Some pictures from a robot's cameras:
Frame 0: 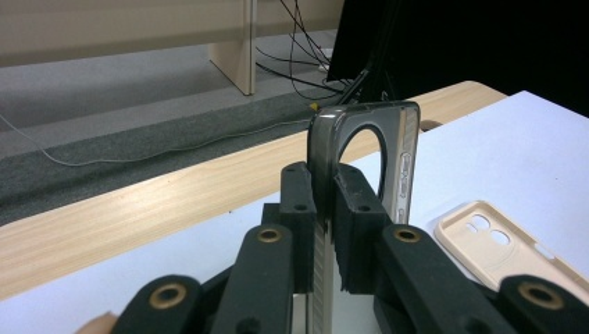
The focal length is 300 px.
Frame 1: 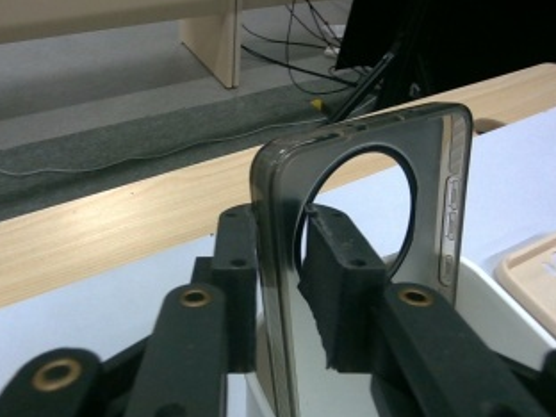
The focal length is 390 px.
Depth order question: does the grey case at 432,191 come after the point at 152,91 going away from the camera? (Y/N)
N.

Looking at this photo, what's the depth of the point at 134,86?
Approximately 169 cm.

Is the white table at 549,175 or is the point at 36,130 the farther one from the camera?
The point at 36,130.

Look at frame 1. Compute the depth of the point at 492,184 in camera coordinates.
Approximately 34 cm.

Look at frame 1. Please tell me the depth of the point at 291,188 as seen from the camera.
Approximately 10 cm.

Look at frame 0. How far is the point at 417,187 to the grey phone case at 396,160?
Approximately 20 cm.

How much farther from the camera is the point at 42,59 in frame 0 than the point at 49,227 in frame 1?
88 cm.

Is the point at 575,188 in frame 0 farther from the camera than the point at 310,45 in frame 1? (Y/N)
N.

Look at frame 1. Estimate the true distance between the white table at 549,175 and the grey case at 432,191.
Approximately 30 cm.

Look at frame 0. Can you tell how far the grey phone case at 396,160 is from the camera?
Approximately 15 cm.

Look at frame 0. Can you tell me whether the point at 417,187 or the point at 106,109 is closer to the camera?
The point at 417,187.

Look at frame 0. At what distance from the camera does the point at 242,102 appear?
Approximately 173 cm.

